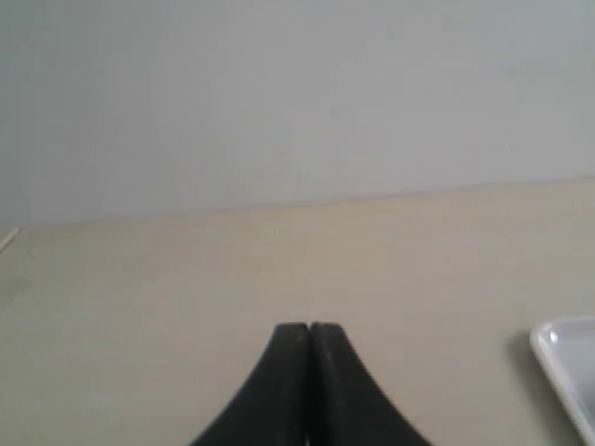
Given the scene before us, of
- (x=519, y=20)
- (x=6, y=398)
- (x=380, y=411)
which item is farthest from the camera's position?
(x=519, y=20)

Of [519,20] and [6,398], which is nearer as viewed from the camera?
[6,398]

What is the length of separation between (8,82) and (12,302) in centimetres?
24.1

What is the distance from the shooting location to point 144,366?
46.3cm

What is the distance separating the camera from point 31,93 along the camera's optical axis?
64.4 cm

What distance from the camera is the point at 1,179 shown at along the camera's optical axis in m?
0.703

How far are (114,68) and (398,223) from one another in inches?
13.91

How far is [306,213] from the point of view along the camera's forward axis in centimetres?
68.6

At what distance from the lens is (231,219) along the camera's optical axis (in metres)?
0.696

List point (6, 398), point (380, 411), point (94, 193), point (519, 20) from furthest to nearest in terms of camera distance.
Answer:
point (94, 193), point (519, 20), point (6, 398), point (380, 411)

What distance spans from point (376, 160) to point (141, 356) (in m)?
0.356

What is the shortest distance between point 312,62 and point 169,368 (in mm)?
353

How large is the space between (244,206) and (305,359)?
62.5cm

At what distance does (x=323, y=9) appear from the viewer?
59.7 cm

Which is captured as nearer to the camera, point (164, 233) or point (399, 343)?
point (399, 343)

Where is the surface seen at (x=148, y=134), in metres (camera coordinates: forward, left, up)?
(0.669, 0.172, 0.103)

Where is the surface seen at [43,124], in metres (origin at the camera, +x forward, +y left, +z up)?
(0.664, 0.288, 0.112)

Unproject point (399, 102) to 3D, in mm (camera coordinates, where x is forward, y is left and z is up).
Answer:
(649, -116, 137)

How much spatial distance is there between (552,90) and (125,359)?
20.62 inches

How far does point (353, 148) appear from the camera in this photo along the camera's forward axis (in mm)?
678

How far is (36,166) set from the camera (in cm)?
69.3

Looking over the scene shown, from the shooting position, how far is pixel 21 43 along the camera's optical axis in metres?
0.616

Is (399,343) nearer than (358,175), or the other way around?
(399,343)
